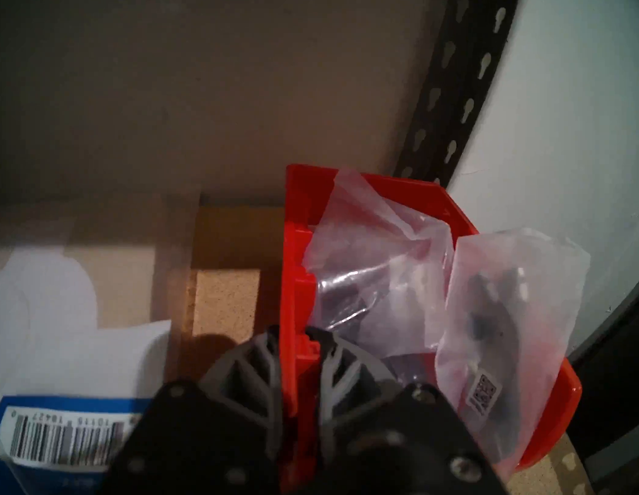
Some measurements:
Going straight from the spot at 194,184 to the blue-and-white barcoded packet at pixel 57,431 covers 23.9 centimeters.
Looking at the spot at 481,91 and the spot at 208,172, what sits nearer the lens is the spot at 481,91.
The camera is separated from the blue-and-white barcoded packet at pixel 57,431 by 6.4 centimeters.
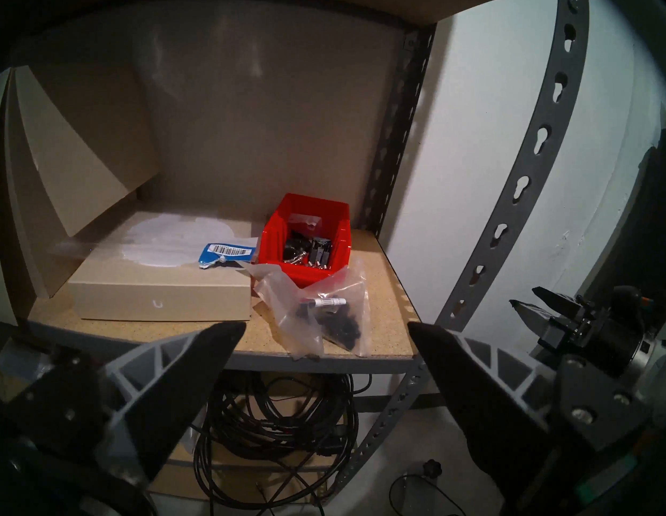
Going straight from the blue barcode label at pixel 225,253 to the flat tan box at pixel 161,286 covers 7.4 centimeters.
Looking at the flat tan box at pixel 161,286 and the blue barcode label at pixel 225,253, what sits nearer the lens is the flat tan box.
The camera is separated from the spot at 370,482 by 74.8 centimeters.
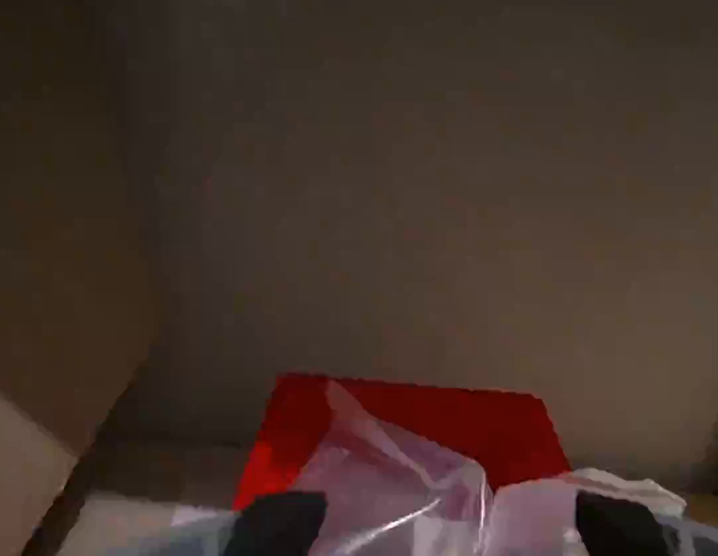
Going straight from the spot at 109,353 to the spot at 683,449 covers 36.2 centimeters.
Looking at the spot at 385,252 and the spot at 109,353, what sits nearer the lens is the spot at 109,353.
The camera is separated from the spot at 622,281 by 36.9 centimeters.
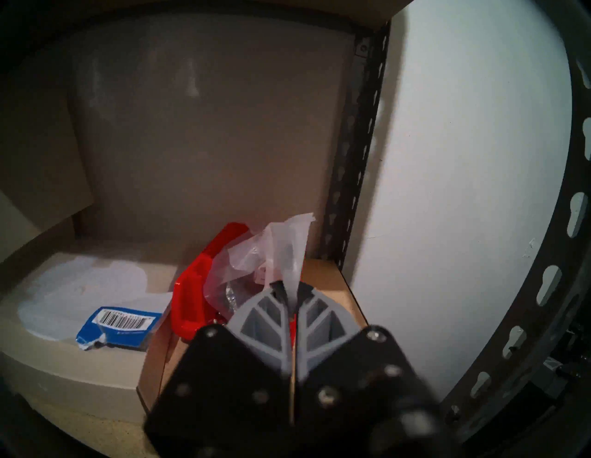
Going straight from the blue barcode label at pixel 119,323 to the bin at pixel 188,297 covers 5.6 centimeters.
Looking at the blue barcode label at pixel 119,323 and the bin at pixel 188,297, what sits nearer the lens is the blue barcode label.
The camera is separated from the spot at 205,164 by 33.8 centimeters.
